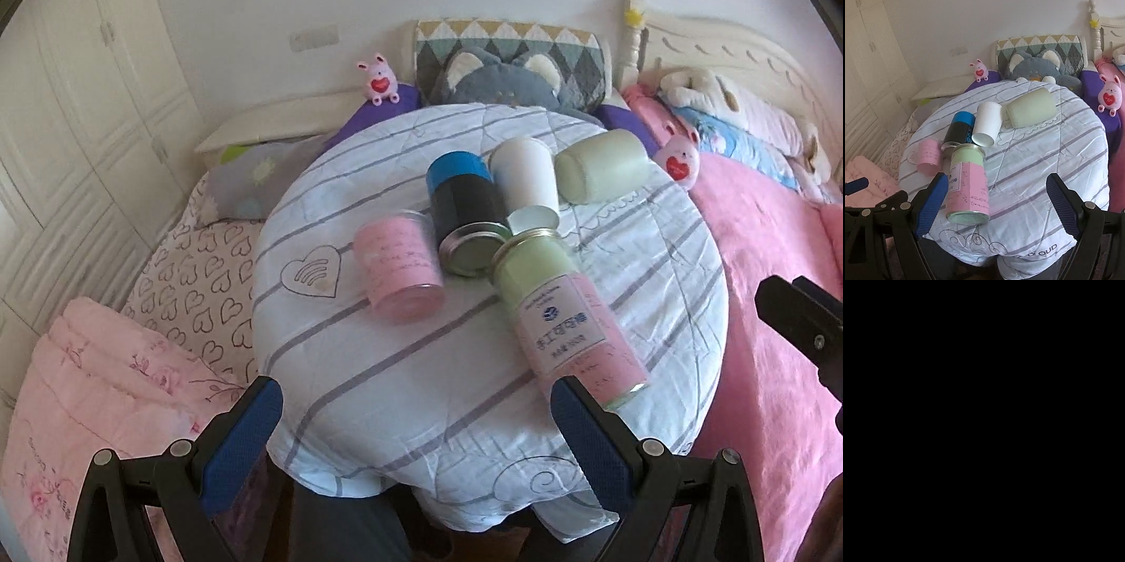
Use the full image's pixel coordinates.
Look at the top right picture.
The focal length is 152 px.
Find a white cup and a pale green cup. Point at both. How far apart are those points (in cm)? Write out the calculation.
White cup: pixel (988, 123), depth ≈ 32.8 cm
Pale green cup: pixel (1032, 108), depth ≈ 32.4 cm
Offset in the image plane ≈ 10.4 cm
Depth offset = 32.8 − 32.4 = 0.4 cm
Straight-line distance = √(offset in the image plane² + depth offset²) = √(10.4² + 0.4²) = 10.4 cm
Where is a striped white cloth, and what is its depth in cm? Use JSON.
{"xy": [1048, 154], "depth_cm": 28.3}
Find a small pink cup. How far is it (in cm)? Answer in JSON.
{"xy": [928, 155], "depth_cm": 29.7}
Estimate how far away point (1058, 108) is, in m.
0.382
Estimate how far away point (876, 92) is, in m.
1.396
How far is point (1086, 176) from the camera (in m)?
0.226
